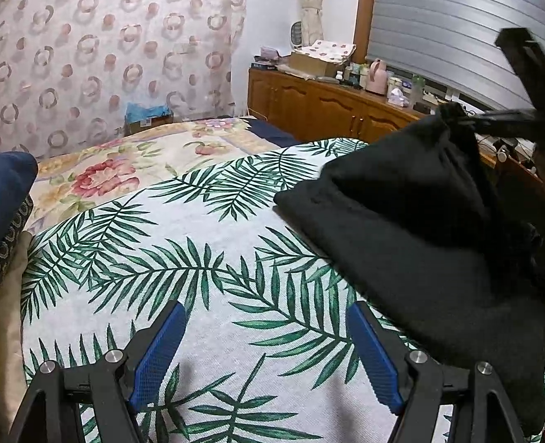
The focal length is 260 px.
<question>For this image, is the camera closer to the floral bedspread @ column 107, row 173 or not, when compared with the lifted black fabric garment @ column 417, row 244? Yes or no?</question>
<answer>No.</answer>
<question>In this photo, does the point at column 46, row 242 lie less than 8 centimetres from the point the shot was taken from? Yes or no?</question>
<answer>No.</answer>
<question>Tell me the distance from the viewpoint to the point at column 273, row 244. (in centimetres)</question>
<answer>20.5</answer>
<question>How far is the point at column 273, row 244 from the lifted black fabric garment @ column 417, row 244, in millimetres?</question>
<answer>132</answer>
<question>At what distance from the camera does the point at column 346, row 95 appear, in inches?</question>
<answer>51.2</answer>
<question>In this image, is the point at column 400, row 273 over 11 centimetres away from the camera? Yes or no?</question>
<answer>Yes.</answer>
